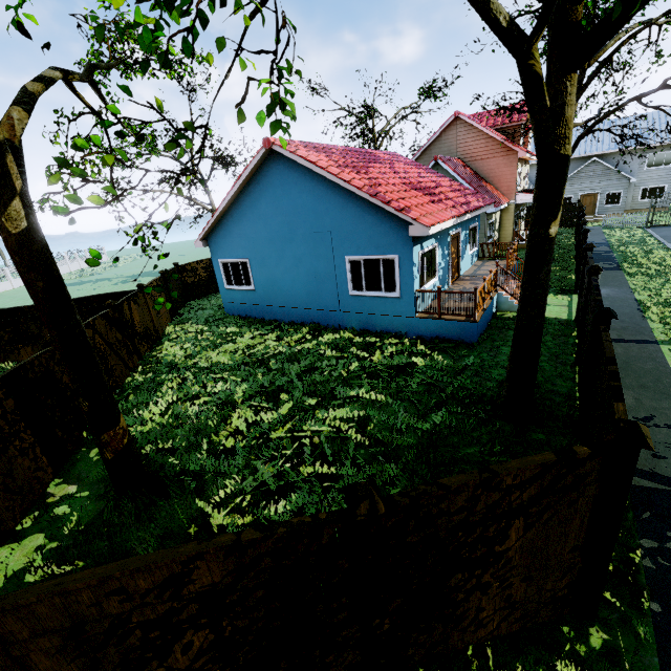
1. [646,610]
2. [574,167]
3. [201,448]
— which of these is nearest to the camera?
[646,610]

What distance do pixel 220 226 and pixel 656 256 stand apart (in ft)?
76.7

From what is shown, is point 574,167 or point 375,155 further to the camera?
point 574,167

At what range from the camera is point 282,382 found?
9633mm

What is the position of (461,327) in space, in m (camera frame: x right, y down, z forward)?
(4.01, -0.25, 10.65)

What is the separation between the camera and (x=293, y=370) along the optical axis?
10.2 meters

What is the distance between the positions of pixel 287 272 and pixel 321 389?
21.3 feet

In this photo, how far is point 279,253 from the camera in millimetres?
13609

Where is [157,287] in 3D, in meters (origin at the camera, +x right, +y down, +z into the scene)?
(-2.14, -0.57, 4.03)

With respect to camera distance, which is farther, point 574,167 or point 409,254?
point 574,167

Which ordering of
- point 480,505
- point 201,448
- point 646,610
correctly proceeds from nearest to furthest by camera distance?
point 480,505 → point 646,610 → point 201,448

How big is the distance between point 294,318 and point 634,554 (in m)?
12.2

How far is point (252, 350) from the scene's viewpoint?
39.7 feet

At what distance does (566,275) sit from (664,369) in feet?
32.7

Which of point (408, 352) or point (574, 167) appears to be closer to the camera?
point (408, 352)

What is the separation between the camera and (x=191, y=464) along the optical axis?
6773 mm

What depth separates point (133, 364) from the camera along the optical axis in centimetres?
1177

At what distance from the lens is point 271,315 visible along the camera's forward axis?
1523cm

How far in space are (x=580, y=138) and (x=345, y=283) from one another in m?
15.3

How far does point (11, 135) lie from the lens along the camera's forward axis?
462cm

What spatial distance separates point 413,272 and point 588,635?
891 cm

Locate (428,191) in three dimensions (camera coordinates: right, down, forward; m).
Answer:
(3.75, -5.83, 13.56)

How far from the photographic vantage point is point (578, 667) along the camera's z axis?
3.55m
